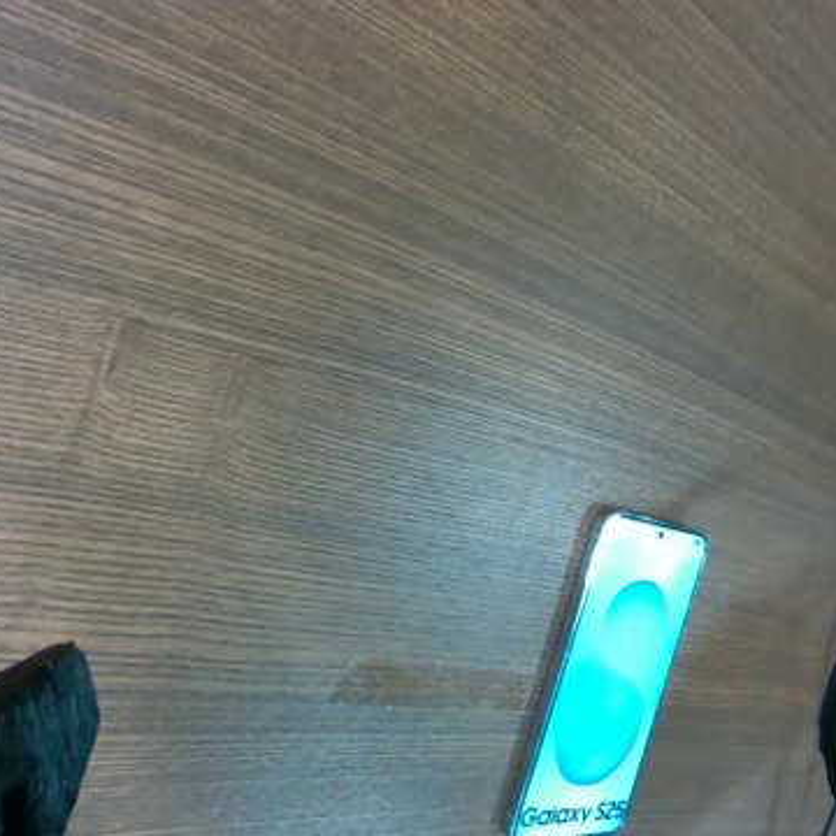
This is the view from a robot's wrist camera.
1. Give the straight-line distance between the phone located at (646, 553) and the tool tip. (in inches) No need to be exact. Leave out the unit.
10
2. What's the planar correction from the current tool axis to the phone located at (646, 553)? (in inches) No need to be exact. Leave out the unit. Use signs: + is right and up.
3, -5
